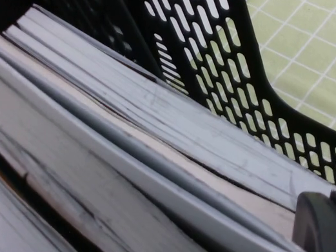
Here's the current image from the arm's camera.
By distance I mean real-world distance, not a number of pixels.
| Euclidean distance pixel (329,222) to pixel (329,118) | 38.0 centimeters |
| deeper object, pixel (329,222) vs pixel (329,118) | pixel (329,118) |
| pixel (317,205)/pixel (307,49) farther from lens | pixel (307,49) |
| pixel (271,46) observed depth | 50.7 centimeters |
